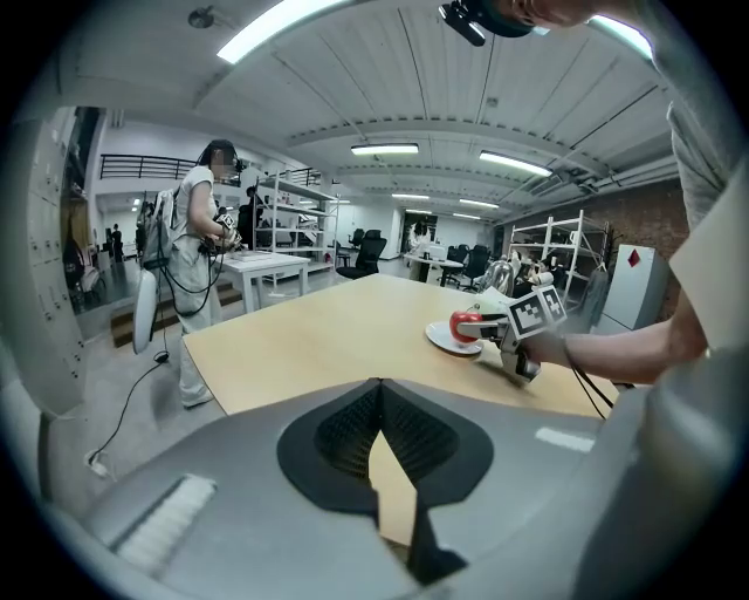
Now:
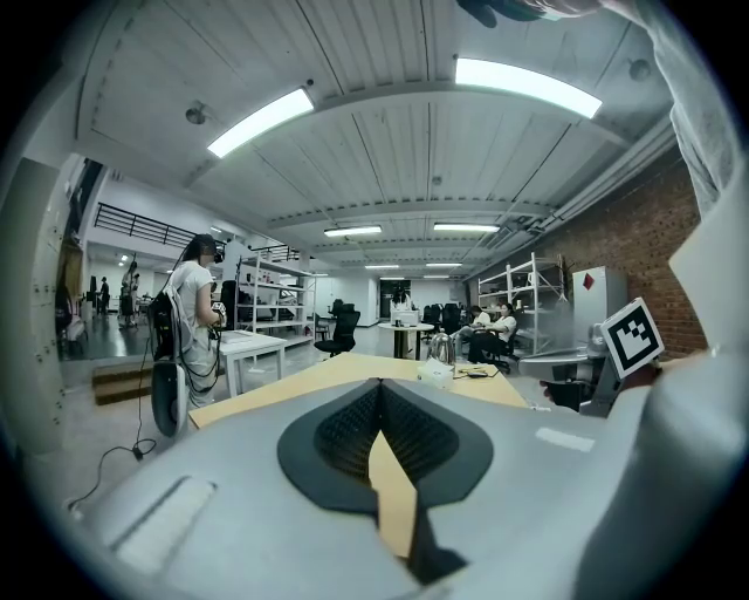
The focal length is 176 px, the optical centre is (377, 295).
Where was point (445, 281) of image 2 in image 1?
[474, 223]
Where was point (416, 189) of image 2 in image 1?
[465, 107]
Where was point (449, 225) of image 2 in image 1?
[497, 157]
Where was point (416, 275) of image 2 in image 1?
[444, 212]
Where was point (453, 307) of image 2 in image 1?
[482, 250]
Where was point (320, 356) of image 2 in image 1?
[341, 280]
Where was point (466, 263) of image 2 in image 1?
[503, 206]
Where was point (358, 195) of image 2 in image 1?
[395, 106]
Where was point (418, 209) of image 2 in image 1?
[464, 131]
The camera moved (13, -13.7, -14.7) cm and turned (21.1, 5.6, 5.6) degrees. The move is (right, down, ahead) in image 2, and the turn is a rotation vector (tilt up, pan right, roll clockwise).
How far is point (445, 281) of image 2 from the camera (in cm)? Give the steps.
In image 1: (474, 223)
Lens distortion: too large to triangulate
Estimated depth ≈ 574.6 cm
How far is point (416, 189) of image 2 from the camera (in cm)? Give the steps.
In image 1: (465, 107)
Lens distortion: too large to triangulate
Estimated depth ≈ 243.2 cm
